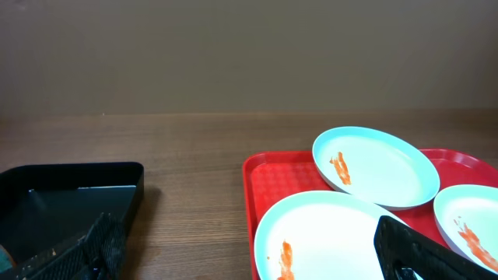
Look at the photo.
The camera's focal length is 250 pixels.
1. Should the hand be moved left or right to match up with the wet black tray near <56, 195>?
left
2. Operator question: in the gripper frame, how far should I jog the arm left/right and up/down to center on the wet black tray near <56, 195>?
265 millimetres left, 147 millimetres down
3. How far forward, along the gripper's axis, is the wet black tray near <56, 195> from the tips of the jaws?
204 millimetres
